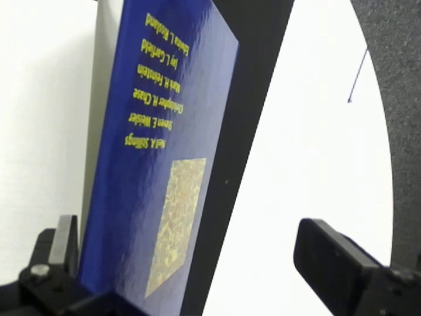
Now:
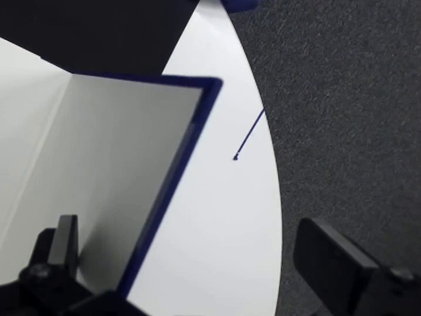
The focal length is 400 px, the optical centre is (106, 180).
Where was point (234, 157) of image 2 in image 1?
[348, 99]
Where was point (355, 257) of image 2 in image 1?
on the gripper
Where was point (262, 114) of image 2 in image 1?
[367, 55]
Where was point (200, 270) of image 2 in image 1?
[332, 219]
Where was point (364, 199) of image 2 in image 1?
hidden
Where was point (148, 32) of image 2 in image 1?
out of view
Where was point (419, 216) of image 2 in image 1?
out of view
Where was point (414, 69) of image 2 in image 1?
out of view
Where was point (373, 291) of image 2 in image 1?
on the gripper
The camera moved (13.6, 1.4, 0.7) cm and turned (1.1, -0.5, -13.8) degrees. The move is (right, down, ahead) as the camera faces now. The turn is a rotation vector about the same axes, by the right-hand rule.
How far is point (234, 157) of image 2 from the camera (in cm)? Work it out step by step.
Same point in image 1: (348, 99)
Lens distortion: small
With the camera's turn undone = (348, 99) rotated by (-1.1, 0.5, 13.8) degrees = (364, 167)
Shift in x = 364 - 234 = 130 px
Pixels from centre = 364 - 106 = 258 px
Depth = (focal length · move right - pixels from centre · move ahead) / shift = (400 · 13.6 - 258 · 0.7) / 130 = (5440 - 180.6) / 130 = 5259.4 / 130 = 40.5 cm
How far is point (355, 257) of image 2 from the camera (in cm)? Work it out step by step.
Same point in image 1: it moves with the camera, so can't triangulate
Estimated depth ≈ 12.3 cm
